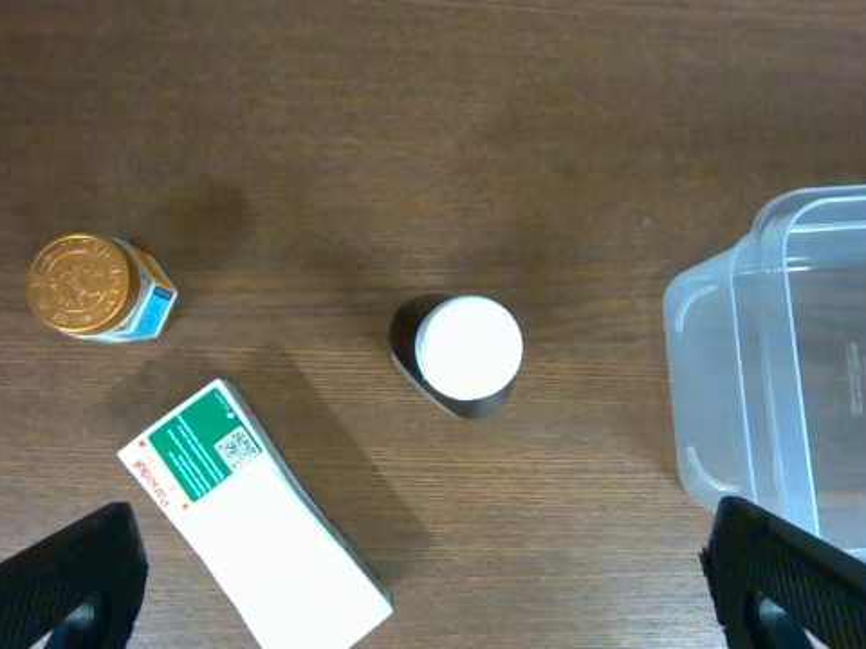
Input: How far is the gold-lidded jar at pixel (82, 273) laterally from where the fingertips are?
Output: 0.132 m left
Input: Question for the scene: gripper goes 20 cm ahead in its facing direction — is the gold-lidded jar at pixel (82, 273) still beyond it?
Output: No
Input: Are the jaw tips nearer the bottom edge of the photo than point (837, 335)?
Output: Yes
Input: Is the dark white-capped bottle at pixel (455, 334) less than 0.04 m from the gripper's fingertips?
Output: No
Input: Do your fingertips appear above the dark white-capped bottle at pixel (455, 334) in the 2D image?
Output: No
